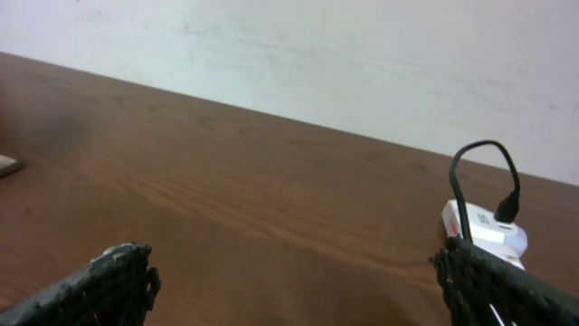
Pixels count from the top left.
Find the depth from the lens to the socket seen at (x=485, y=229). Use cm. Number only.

31.1

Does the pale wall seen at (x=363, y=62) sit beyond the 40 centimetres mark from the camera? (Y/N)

Y

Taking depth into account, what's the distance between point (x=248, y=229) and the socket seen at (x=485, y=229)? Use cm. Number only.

26.0

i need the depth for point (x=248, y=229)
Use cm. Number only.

34.7

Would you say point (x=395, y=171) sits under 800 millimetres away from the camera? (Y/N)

Y

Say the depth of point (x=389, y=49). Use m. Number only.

0.539

